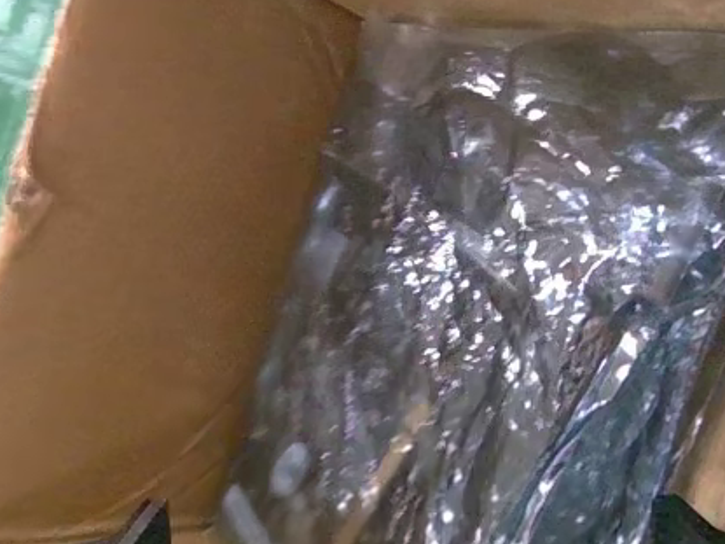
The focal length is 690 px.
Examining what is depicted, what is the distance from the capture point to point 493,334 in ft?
0.684

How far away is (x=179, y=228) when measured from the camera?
255 mm

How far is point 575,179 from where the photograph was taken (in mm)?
197

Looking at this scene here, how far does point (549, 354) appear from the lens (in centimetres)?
20.0

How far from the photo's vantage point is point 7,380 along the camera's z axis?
23.6 centimetres

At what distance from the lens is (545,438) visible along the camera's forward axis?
0.653ft

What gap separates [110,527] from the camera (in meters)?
0.276

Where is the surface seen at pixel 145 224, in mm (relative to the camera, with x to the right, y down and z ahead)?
(-77, -17, 247)

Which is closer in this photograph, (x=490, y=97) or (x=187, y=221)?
(x=490, y=97)

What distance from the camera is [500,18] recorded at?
0.729 feet

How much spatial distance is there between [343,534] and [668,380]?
11.6 centimetres

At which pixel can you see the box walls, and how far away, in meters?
(145, 268), 0.252 meters

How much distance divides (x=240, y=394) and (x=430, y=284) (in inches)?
4.29

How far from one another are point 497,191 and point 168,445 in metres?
0.166

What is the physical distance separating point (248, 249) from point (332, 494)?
0.098 m

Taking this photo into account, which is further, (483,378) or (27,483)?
(27,483)

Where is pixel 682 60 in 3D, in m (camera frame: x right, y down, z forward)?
(0.087, -0.058, 0.181)

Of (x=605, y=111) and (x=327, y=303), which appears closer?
(x=605, y=111)
